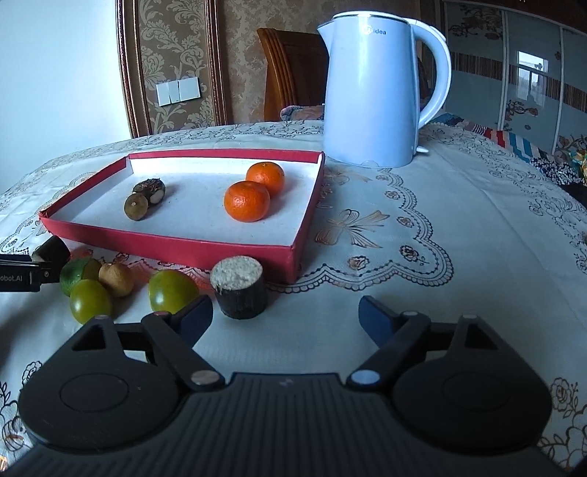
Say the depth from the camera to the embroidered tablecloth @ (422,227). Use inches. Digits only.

9.5

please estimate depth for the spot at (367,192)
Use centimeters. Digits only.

30.3

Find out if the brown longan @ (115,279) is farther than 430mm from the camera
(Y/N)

N

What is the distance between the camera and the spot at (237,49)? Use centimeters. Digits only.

102.2

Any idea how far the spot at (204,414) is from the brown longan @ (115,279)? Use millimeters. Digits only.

169

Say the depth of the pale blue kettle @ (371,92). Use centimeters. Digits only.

33.0

